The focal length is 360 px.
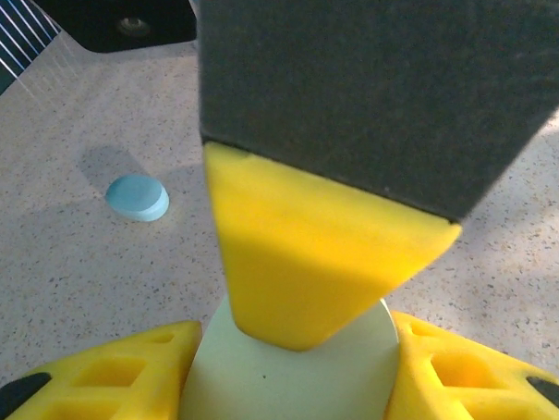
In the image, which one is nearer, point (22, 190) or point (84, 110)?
point (22, 190)

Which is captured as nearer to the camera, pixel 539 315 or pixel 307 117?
pixel 307 117

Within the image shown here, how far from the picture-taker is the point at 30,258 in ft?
1.131

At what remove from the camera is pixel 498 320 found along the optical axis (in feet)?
0.842

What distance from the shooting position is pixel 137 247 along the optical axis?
0.334 metres

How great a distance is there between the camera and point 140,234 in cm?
34.2

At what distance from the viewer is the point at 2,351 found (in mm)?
298

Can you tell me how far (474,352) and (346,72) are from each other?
58mm

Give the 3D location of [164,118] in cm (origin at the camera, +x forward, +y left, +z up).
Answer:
(42.7, 13.7, 10.9)

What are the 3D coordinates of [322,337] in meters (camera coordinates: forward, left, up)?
(0.066, -0.008, -0.023)

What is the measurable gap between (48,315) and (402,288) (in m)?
0.299

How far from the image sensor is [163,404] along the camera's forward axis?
61 millimetres

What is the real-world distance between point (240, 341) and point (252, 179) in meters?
0.040

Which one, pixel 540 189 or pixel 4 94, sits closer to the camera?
pixel 540 189

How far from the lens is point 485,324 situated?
25.6 centimetres

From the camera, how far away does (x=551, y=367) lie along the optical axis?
0.237 meters

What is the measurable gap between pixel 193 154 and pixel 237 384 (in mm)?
341

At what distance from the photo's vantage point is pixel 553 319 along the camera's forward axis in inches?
9.92

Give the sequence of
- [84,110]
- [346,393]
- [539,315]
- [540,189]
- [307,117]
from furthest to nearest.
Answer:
[84,110]
[540,189]
[539,315]
[346,393]
[307,117]

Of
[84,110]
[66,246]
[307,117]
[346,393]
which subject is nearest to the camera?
[307,117]

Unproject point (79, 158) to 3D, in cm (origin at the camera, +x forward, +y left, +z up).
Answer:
(41.1, 23.0, 5.9)

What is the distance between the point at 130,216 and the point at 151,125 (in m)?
0.137

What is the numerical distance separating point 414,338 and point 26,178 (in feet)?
1.525
